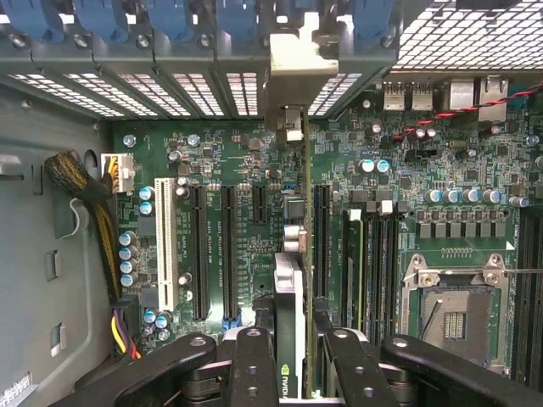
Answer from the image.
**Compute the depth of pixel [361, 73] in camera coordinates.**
12.6cm

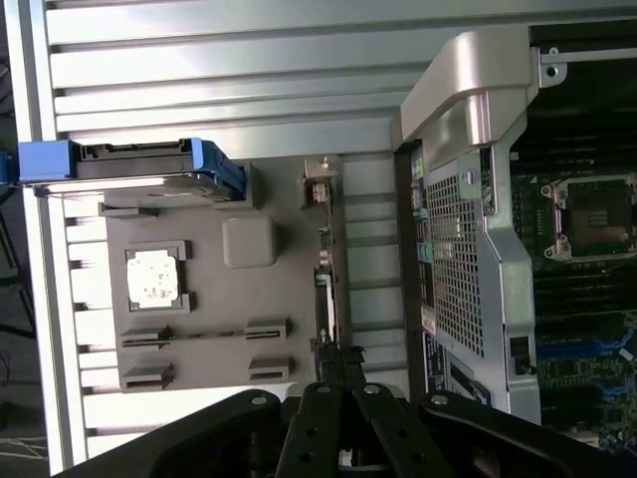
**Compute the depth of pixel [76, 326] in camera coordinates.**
36.4cm

